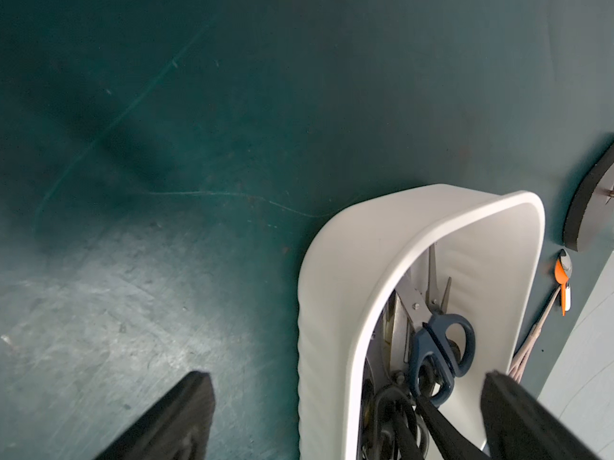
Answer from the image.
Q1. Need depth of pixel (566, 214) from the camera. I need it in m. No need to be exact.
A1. 0.39

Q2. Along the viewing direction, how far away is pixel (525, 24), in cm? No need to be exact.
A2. 21

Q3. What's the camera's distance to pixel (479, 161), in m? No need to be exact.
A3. 0.23

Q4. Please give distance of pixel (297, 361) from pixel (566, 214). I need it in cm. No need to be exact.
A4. 42

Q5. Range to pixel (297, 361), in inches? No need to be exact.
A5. 8

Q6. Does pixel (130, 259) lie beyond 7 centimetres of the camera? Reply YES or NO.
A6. YES

